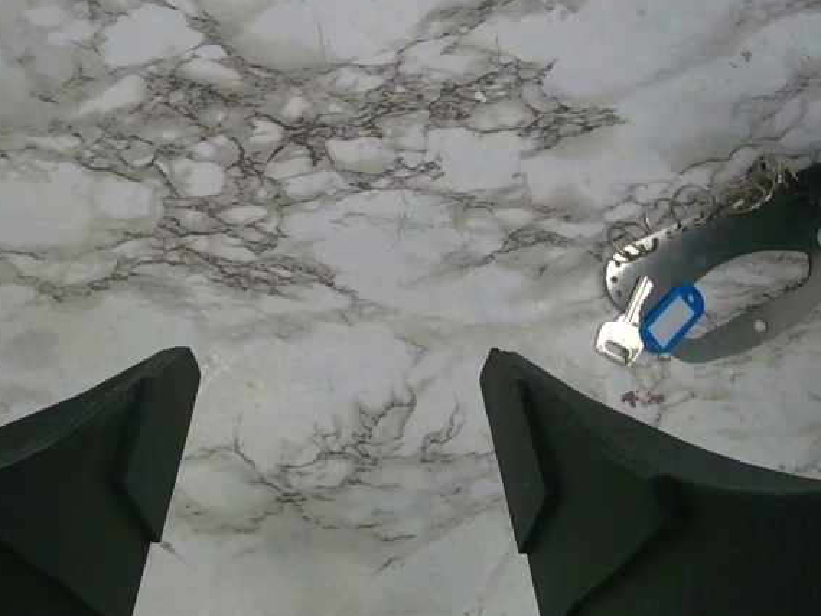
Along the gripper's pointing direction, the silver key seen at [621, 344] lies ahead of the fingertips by 3.9in.
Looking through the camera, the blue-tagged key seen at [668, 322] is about 12.6in away.
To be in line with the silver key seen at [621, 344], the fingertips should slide 6.0in right.
